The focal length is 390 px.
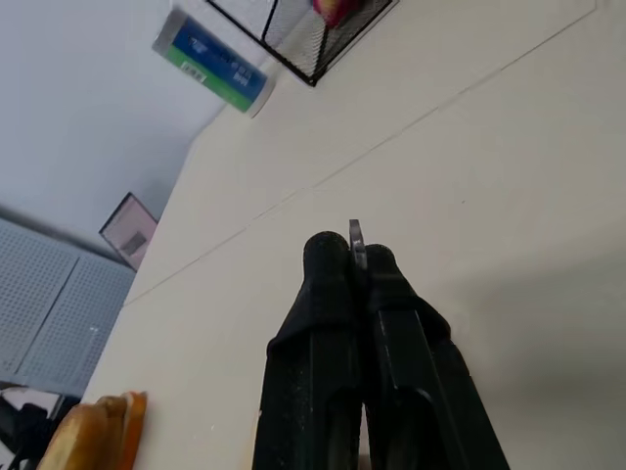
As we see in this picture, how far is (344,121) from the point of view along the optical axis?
0.298 m

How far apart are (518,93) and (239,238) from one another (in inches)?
10.12

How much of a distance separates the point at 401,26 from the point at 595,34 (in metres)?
0.170

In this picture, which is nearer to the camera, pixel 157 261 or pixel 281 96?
pixel 281 96

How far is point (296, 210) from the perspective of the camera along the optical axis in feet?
0.960

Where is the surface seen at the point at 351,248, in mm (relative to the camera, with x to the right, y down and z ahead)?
(10, 3, 93)

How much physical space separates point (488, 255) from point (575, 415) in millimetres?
59

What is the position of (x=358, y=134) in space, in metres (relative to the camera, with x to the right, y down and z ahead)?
(0.034, -0.070, 0.270)

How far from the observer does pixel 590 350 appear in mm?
105

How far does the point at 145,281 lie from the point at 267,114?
324mm

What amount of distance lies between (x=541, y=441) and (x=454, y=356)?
6.6 centimetres

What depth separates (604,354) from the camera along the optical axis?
0.102m

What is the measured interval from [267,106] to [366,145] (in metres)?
0.280

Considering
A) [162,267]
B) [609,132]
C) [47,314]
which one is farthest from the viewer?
[47,314]

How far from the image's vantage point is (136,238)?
107.3 cm

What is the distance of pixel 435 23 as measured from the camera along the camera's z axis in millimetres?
259

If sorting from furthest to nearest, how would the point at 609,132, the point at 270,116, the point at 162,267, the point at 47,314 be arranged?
the point at 47,314, the point at 162,267, the point at 270,116, the point at 609,132

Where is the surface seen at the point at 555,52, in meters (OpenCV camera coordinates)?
(0.106, -0.079, 0.166)

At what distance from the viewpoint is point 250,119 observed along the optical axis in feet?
1.763

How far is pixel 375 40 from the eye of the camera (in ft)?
1.071

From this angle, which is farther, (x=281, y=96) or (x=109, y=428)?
(x=281, y=96)

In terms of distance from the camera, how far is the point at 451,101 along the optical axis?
0.679ft

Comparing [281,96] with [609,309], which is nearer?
[609,309]
